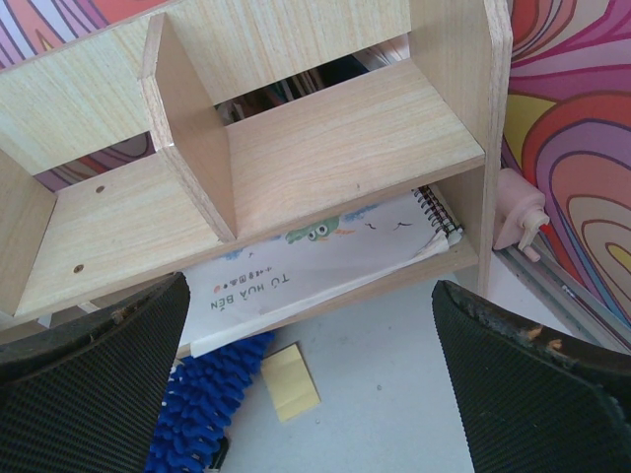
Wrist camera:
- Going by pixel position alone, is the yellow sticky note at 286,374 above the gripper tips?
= No
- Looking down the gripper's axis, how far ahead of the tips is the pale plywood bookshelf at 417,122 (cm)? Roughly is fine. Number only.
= 18
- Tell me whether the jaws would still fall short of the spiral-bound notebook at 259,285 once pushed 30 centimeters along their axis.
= No
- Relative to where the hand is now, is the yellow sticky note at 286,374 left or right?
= left
